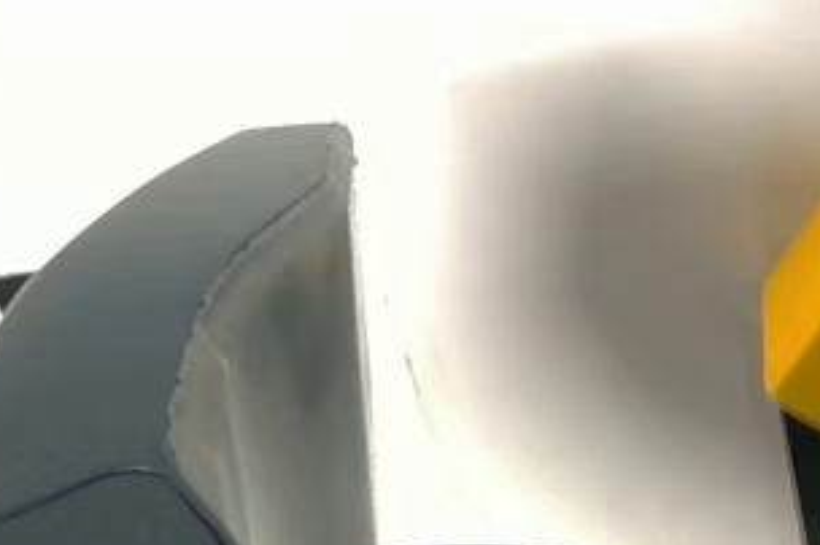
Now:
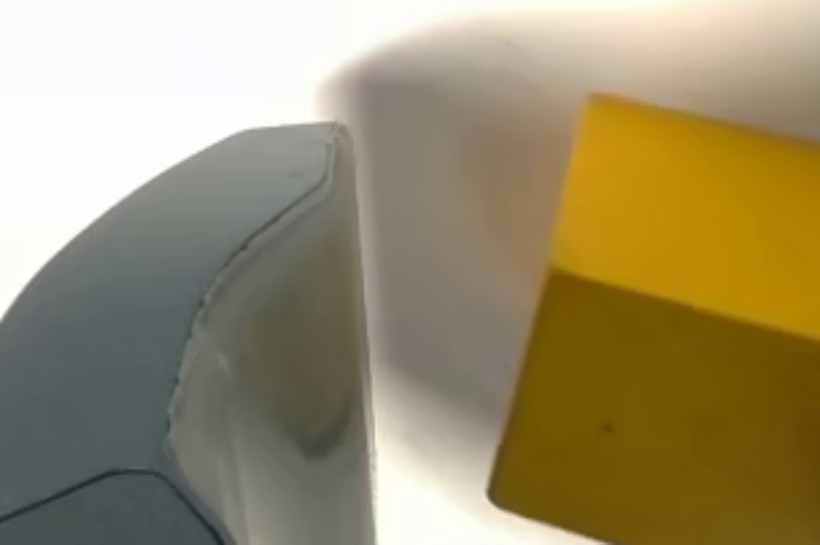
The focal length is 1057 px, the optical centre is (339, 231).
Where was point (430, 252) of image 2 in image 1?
[703, 219]
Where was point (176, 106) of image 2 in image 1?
[539, 56]
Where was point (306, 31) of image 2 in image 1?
[680, 20]
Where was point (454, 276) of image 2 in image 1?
[714, 244]
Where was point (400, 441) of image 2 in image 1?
[603, 379]
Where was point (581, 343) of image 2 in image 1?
out of view
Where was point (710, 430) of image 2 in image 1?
out of view
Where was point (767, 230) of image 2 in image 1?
out of view
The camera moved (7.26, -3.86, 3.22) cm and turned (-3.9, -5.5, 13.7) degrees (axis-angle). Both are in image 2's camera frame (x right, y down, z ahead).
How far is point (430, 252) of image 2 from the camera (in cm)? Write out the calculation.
Match in image 1: (703, 219)
Lens distortion: small
Corrected for the turn = (703, 219) rotated by (3.9, 5.5, -13.7) degrees = (800, 43)
Parallax in x = 800 − 430 = 370 px
Pixels from centre = 800 − 339 = 461 px
Depth = (focal length × move right − pixels from centre × move ahead) / parallax = (1057 × 7.26 − 461 × 3.22) / 370 = (7673.82 − 1484.42) / 370 = 6189.4 / 370 = 16.7 cm
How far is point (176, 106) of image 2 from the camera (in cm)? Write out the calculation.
Match in image 1: (539, 56)
Lens distortion: small
Corrected for the turn = (539, 56) rotated by (3.9, 5.5, -13.7) degrees = (591, -79)
Parallax in x = 591 − 176 = 415 px
Pixels from centre = 591 − 339 = 252 px
Depth = (focal length × move right − pixels from centre × move ahead) / parallax = (1057 × 7.26 − 252 × 3.22) / 415 = (7673.82 − 811.44) / 415 = 6862.38 / 415 = 16.5 cm
